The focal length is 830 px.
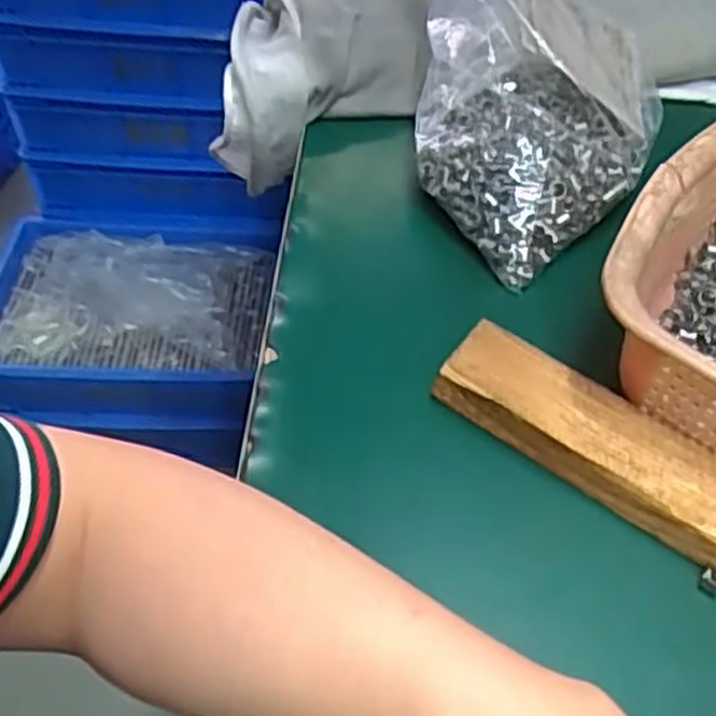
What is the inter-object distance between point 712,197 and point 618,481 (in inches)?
7.00

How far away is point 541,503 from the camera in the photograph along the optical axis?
368 millimetres

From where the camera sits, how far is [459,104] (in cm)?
49.6

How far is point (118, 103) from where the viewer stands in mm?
1176

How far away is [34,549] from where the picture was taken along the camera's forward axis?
27.3cm

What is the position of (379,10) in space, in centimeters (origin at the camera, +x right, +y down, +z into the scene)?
(1.6, -24.3, 58.1)

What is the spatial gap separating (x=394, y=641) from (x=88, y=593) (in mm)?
100

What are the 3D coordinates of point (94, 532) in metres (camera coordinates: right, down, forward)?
(-0.084, 0.056, 0.278)

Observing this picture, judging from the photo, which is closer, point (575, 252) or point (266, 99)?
point (575, 252)

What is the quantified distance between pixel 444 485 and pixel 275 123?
0.919 feet

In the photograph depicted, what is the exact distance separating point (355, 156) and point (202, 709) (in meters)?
0.36

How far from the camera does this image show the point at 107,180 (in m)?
1.27

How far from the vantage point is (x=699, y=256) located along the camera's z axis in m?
0.44

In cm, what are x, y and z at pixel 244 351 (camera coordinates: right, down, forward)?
(-15.3, -0.9, 116.8)

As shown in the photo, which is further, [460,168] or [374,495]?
[460,168]

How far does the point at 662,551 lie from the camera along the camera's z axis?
1.147 ft

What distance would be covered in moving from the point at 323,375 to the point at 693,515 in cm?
18.2

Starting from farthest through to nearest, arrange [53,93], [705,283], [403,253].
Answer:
[53,93], [403,253], [705,283]

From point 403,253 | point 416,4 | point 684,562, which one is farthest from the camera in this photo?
point 416,4

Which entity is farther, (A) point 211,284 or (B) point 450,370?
(A) point 211,284

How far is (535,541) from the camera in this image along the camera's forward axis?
1.169ft

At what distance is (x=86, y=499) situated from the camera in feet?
0.92

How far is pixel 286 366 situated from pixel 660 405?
17.7 cm
